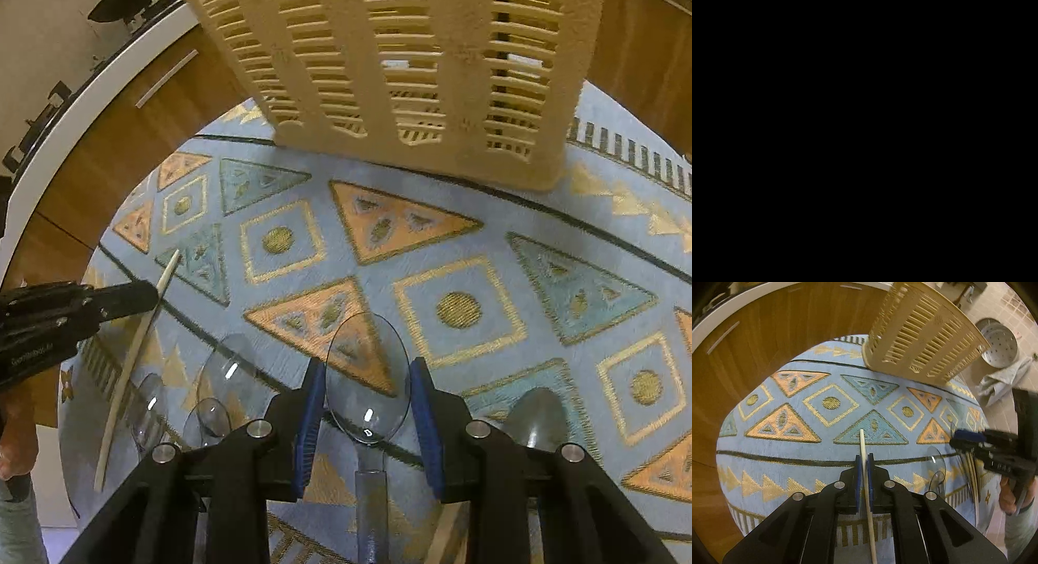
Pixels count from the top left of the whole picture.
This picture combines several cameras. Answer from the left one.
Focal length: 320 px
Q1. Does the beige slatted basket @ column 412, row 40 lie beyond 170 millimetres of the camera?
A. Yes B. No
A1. B

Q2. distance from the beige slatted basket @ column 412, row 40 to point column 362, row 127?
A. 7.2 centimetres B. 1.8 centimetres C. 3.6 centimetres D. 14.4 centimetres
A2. A

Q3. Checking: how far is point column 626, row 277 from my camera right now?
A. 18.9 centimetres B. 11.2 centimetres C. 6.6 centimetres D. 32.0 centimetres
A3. B

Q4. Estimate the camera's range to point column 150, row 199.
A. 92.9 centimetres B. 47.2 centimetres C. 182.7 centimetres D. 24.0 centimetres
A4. D

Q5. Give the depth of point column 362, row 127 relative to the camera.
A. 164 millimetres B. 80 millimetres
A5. A

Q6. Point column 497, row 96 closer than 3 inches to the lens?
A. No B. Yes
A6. A

